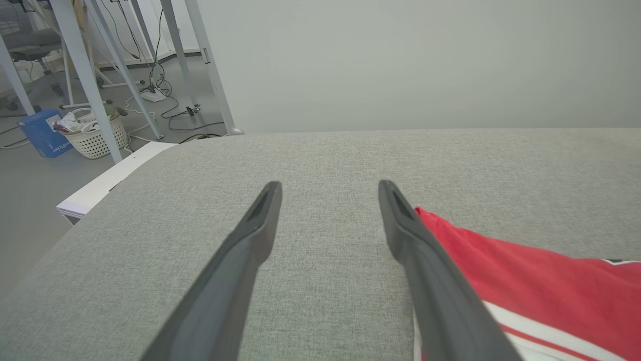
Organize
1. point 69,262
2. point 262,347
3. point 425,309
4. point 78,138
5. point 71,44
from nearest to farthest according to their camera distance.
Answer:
point 425,309
point 262,347
point 69,262
point 71,44
point 78,138

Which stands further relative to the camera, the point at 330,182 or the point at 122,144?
the point at 122,144

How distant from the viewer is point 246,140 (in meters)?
0.417

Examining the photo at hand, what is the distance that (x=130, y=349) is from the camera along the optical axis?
168mm

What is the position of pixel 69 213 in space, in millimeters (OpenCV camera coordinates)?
(-644, 106, 599)

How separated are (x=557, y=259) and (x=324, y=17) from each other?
526 millimetres

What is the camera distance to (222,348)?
54 mm

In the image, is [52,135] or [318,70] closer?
[318,70]

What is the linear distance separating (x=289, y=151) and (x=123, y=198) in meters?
0.230

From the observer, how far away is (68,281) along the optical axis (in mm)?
219

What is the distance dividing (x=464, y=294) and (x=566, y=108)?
0.728 m

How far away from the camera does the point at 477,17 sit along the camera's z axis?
1.488 feet

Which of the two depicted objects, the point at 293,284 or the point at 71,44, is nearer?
the point at 293,284

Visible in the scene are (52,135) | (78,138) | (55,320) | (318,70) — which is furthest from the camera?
(52,135)

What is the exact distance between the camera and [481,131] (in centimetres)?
38.2

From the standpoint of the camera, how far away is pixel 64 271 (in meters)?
0.229

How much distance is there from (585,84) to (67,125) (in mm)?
1855

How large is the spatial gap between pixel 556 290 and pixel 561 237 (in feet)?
0.243

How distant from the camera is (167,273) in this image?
214mm

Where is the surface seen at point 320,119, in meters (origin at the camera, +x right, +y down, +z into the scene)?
(0.002, -0.140, 0.645)

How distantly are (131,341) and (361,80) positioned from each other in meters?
0.569

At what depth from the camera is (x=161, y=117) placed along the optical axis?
4.867 ft

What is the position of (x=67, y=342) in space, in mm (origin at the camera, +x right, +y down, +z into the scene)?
(-195, 132, 173)
